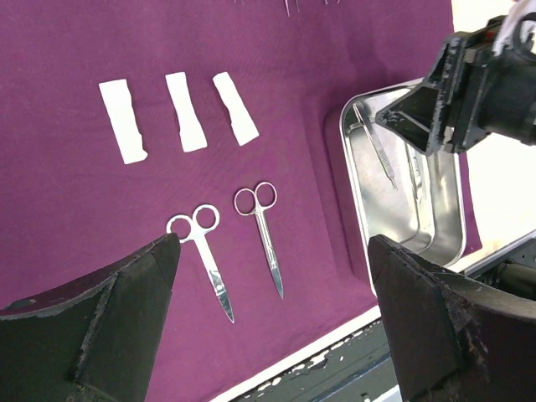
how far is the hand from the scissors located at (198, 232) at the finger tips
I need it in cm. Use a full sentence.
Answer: Right now, the scissors located at (198, 232) are 19.6 cm from the gripper tips.
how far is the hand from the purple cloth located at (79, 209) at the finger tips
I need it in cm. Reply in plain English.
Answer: Distance from the fingertips to the purple cloth located at (79, 209): 21.8 cm.
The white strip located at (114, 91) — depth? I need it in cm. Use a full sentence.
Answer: Measured from the camera, the white strip located at (114, 91) is 28.0 cm away.
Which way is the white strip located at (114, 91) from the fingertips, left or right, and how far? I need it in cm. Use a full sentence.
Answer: Laterally, the white strip located at (114, 91) lies away from the gripper tips by 13.9 cm to the left.
